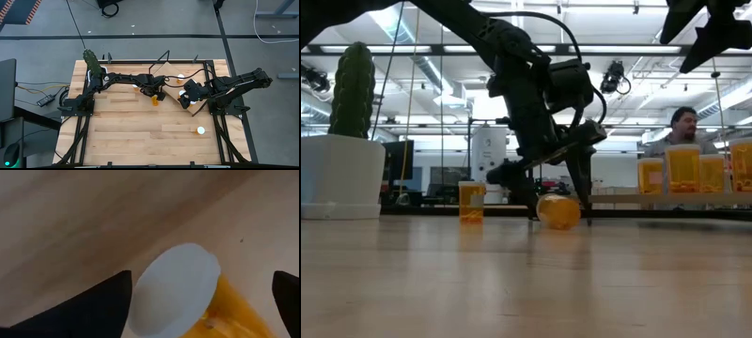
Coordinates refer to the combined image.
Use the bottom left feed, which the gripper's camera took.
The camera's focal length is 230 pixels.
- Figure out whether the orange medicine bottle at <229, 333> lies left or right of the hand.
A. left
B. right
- B. right
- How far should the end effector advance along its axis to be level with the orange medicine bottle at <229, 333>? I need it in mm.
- 8 mm.
